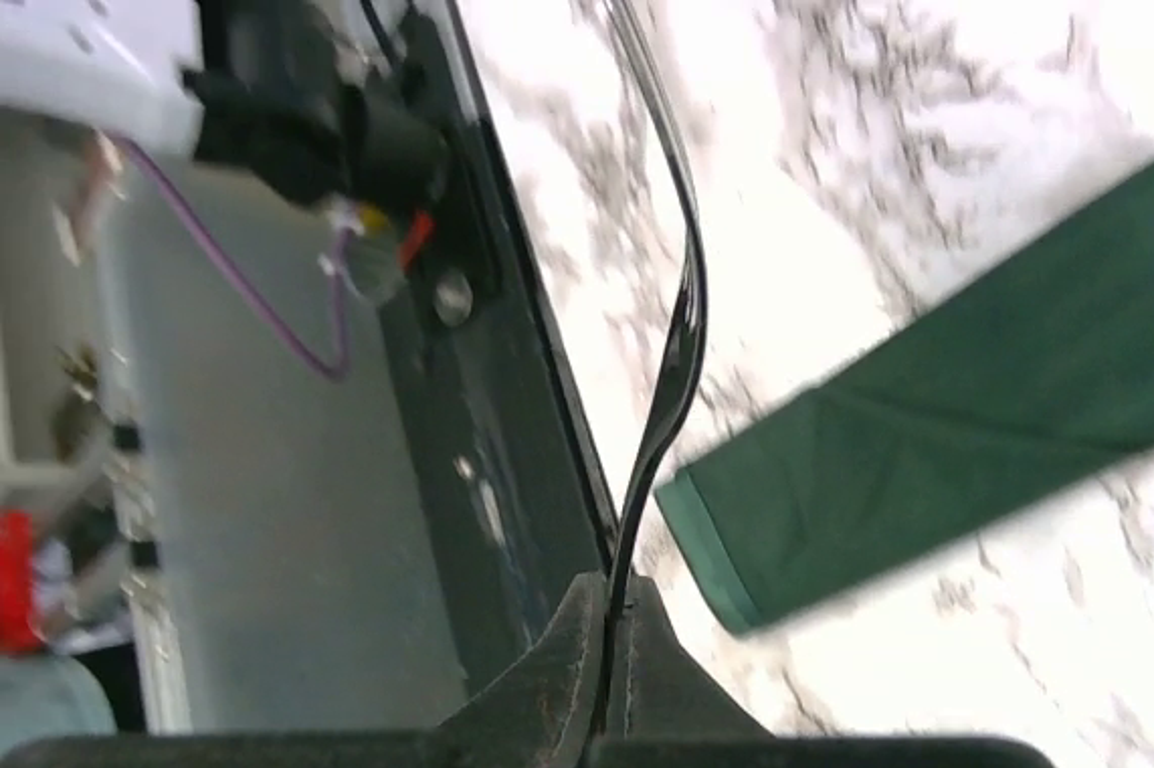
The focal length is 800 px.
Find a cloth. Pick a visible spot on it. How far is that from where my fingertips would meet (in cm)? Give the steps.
Where the fingertips would meet: pixel (619, 594), depth ≈ 14.9 cm
Cloth: pixel (1146, 312), depth ≈ 24.2 cm
Ahead = object depth − fingertip depth = 24.2 − 14.9 = 9.3 cm
Right of the fingertips ≈ 15.9 cm
Down from the fingertips ≈ -7.4 cm
Straight-line distance = √(ahead² + right² + down²) = √(9.3² + 15.9² + (-7.4)²) = 19.9 cm
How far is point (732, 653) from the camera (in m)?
0.356
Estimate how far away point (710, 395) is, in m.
0.365
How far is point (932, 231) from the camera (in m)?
0.303
